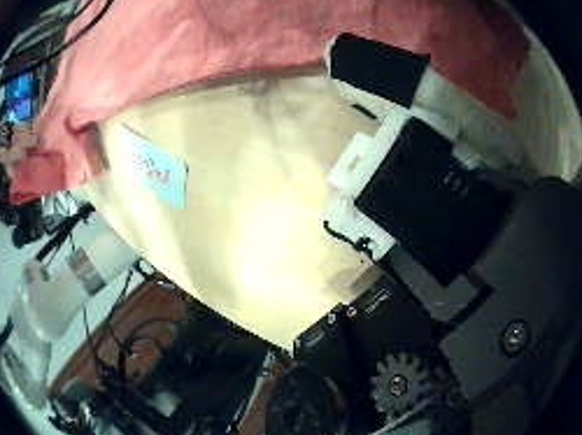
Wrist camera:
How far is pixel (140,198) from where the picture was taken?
around 132 millimeters

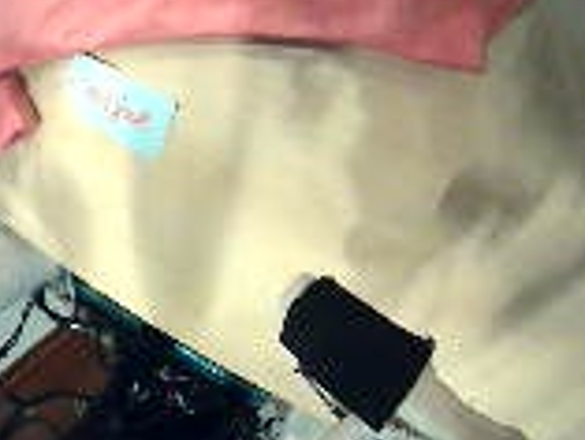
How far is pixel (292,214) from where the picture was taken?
around 151 millimeters

